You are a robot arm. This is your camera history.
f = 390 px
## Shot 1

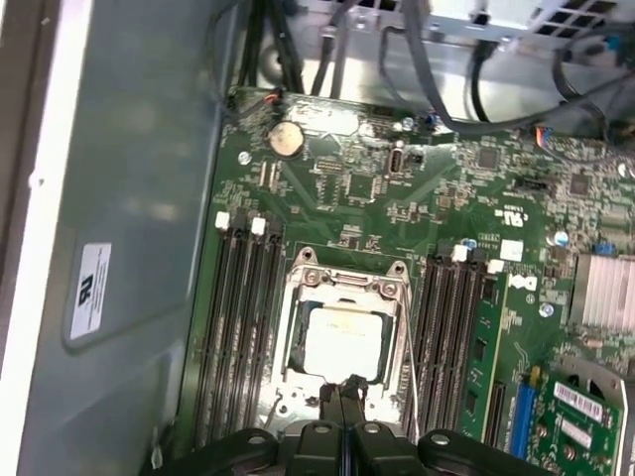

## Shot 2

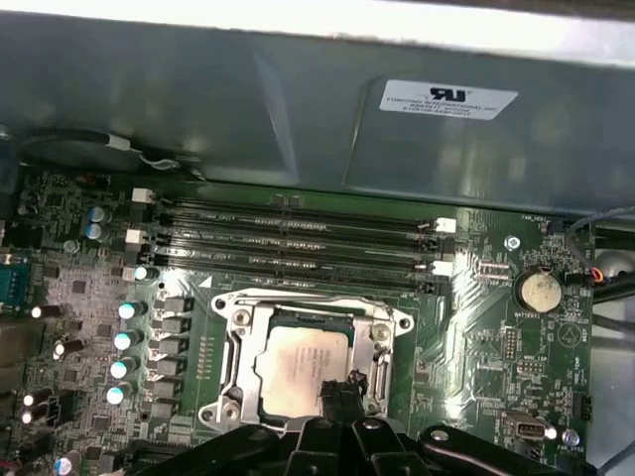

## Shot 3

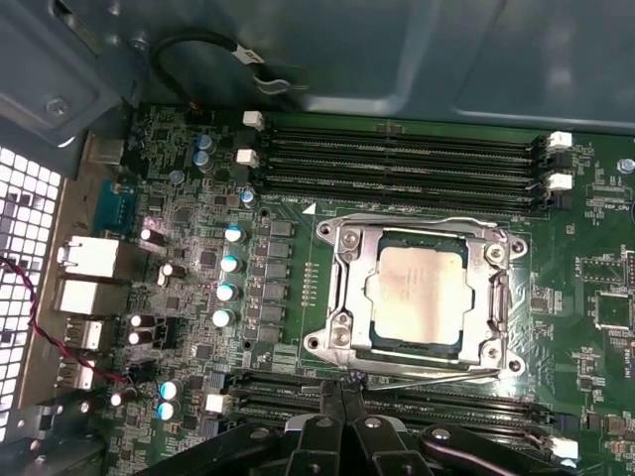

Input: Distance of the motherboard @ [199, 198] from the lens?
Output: Around 20.9 centimeters.
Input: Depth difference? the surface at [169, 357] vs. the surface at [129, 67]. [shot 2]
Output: I'd say 9.9 centimeters.
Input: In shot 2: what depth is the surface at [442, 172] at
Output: Close to 15.9 centimeters.
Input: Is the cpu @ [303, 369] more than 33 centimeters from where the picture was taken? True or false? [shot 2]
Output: False.
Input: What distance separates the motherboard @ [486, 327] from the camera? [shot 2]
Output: Maybe 20.3 centimeters.
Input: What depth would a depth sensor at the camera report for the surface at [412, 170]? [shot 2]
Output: About 16.2 centimeters from the camera.
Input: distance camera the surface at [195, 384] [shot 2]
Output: 20.1 centimeters or so.
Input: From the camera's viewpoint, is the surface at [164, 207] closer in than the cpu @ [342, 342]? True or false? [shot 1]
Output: True.
